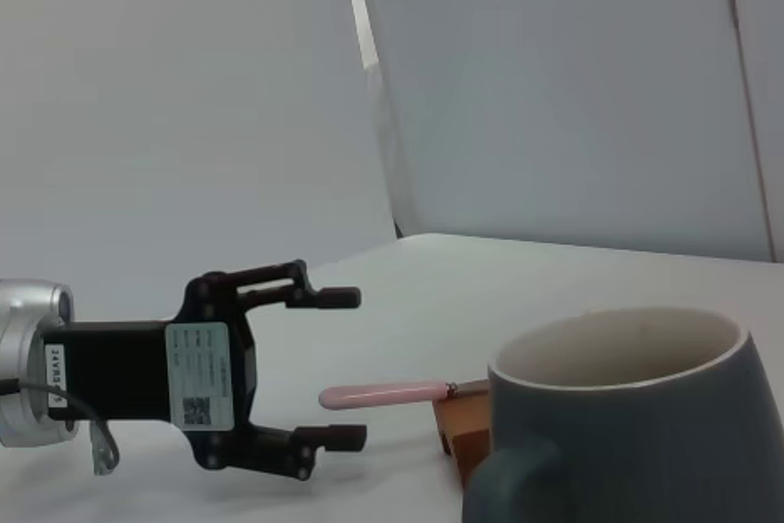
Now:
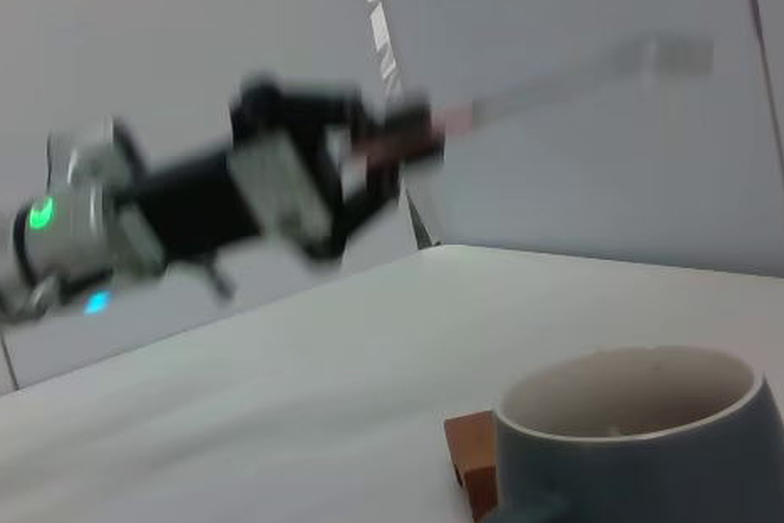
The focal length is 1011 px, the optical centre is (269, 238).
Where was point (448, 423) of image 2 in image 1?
[435, 397]
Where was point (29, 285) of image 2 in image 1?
moved
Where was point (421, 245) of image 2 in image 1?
[398, 234]
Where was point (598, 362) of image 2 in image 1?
[588, 323]
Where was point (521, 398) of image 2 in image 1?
[514, 356]
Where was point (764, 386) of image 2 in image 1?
[749, 340]
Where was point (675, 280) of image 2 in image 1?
[651, 265]
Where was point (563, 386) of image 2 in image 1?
[555, 345]
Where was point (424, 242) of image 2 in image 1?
[400, 231]
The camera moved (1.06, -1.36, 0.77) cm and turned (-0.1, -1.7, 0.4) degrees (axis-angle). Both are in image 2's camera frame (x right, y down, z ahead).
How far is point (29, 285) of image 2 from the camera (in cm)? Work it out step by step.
Same point in image 1: it moved, so can't triangulate
Depth ~ 53.6 cm
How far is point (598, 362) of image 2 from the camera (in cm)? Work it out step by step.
Same point in image 1: (588, 323)
Lens distortion: small
Corrected for the turn = (588, 323) rotated by (0.1, 1.7, -0.4) degrees = (622, 320)
Parallax in y = 320 - 362 = -42 px
Pixels from centre = 320 - 238 = 82 px
Depth = (focal length * move down - pixels from centre * move ahead) / parallax = (1011 * (-1.36) - 82 * 0.77) / (-42) = (-1374.96 - 63.14) / (-42) = -1438.1 / (-42) = 34.2 cm
